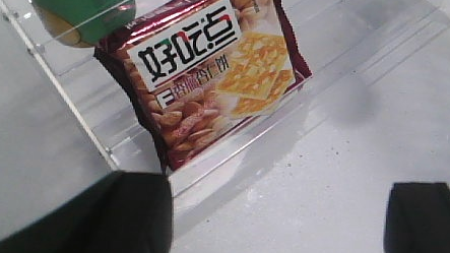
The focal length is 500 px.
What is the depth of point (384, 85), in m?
0.450
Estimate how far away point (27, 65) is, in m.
0.482
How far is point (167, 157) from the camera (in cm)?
37.6
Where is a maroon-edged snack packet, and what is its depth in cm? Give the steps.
Position in the image: (206, 63)
Endpoints: (134, 107), (285, 15)
Size in the image = sqrt((285 - 134)^2 + (107 - 15)^2) = 177 px
True size: about 13.5 cm
Depth = focal length * true size / size in the image = 500 * 13.5 / 177 = 38.1 cm
